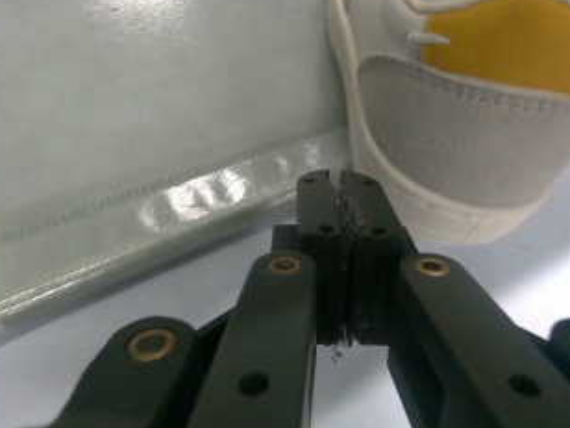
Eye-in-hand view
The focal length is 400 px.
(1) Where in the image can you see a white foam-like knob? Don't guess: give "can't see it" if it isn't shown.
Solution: can't see it
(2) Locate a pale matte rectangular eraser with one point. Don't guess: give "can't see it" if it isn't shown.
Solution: can't see it
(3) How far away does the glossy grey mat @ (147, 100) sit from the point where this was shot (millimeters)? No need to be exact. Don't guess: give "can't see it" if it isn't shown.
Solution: About 149 mm
